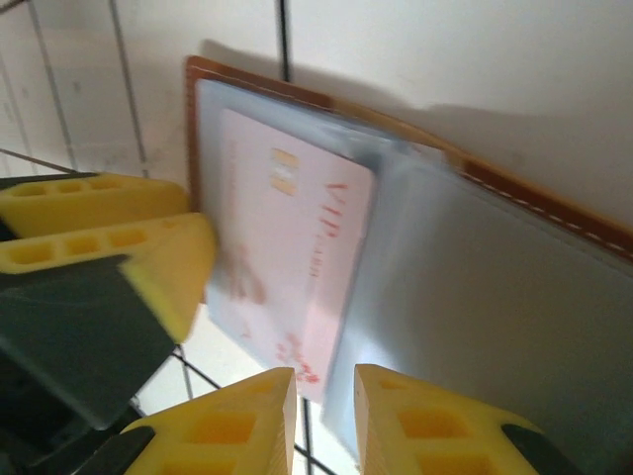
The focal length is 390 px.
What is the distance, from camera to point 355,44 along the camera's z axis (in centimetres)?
9.3

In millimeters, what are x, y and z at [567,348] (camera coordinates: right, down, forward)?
(45, 19, 70)

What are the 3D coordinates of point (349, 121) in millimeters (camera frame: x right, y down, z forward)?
(8, -30, 98)

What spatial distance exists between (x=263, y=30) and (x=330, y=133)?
0.041 meters

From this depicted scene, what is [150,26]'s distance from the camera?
14.7 cm

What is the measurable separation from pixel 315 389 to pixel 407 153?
8.7 cm

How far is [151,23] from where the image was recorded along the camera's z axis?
0.146 meters

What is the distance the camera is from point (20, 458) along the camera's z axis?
0.367 ft

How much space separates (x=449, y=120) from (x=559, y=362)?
5.3 cm

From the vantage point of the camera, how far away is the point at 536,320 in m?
0.072

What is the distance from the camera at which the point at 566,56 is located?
0.067 meters

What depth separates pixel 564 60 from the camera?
68 millimetres

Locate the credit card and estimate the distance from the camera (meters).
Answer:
[288,257], 0.119 meters

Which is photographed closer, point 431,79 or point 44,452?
point 431,79

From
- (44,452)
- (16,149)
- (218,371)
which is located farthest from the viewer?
(16,149)

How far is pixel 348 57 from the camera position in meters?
0.096

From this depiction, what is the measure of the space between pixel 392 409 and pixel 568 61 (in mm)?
68

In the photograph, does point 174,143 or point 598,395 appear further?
point 174,143
